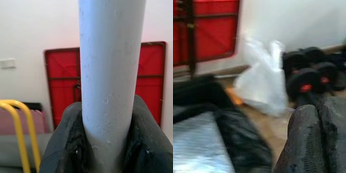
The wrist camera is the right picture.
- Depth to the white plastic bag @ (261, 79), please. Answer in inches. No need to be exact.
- about 47 inches
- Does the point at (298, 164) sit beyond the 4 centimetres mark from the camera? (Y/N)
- Y
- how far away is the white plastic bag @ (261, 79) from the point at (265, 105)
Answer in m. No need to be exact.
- about 0.11 metres
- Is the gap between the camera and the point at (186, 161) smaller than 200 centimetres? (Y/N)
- Y
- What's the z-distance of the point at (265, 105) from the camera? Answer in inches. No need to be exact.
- about 47 inches
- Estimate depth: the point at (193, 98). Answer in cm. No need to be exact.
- about 91 centimetres
